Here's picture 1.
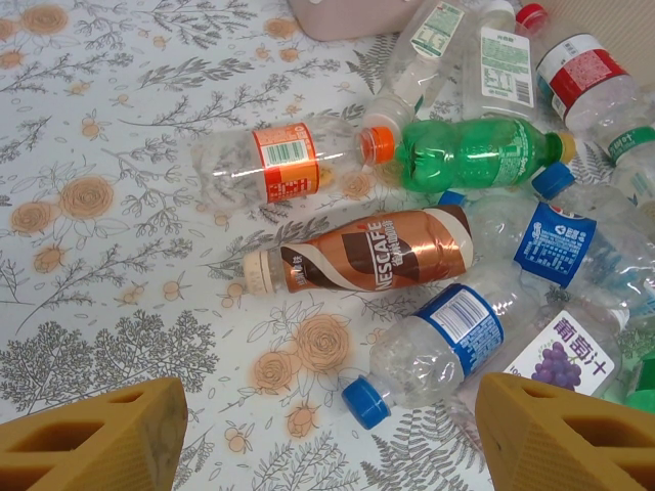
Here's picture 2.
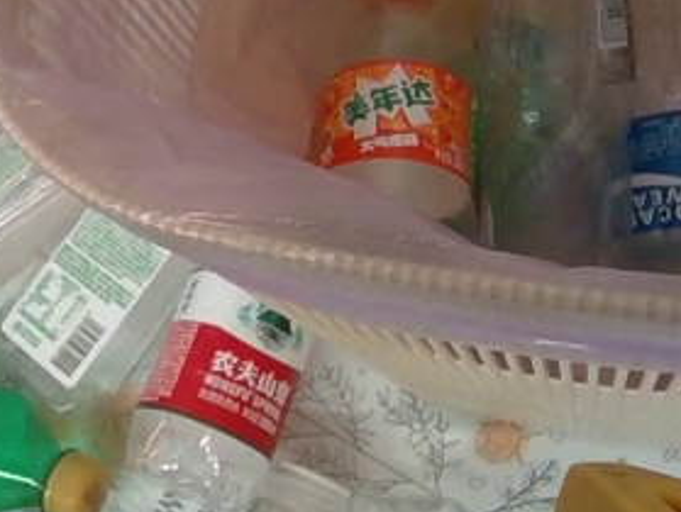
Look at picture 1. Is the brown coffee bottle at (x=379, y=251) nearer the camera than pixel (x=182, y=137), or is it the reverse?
the brown coffee bottle at (x=379, y=251)
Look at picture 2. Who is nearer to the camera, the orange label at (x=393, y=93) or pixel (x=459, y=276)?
pixel (x=459, y=276)
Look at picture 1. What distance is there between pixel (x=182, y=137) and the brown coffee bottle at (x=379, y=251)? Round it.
21 centimetres
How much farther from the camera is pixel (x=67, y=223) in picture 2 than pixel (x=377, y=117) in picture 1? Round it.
14 centimetres
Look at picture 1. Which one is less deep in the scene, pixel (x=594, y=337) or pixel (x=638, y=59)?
pixel (x=594, y=337)
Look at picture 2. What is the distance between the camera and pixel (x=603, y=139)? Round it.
37 centimetres
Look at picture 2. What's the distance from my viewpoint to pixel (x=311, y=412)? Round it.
45 centimetres
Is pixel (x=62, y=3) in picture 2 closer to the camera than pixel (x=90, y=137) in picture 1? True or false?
true
